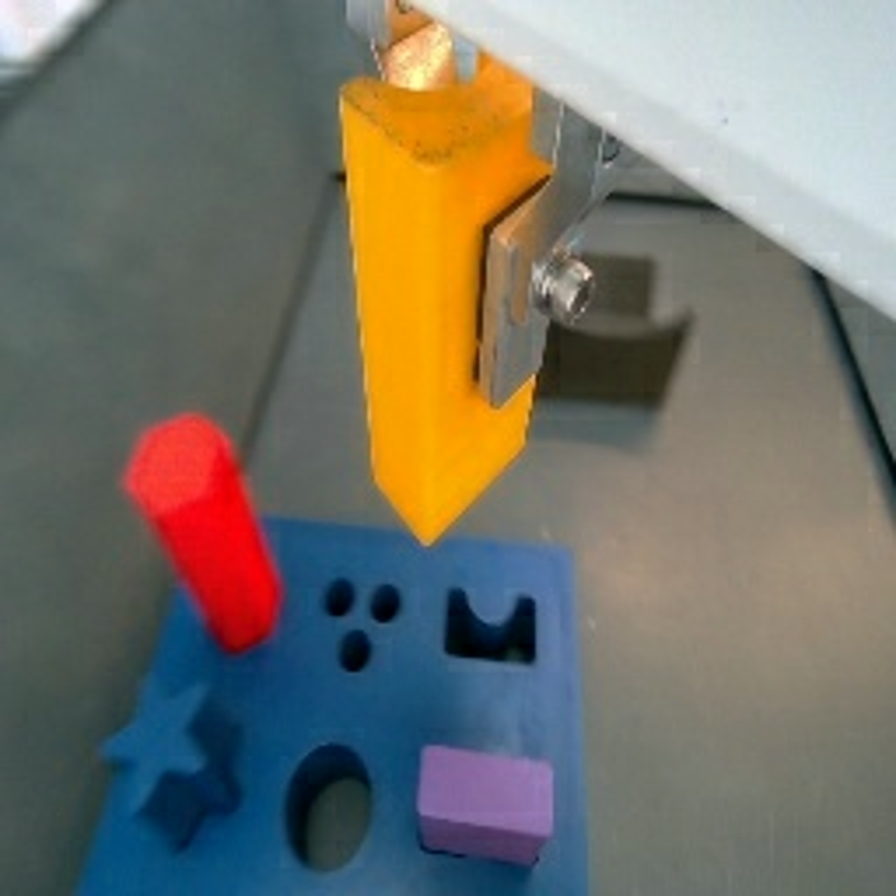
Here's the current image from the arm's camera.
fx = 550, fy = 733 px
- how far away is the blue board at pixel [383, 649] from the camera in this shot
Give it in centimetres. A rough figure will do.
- 30 cm
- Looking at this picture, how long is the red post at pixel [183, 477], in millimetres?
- 106 mm
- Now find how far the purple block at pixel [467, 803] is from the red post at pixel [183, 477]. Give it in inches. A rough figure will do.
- 6 in
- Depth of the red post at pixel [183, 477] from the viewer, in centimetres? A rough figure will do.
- 23 cm
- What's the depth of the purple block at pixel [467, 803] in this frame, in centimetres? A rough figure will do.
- 22 cm
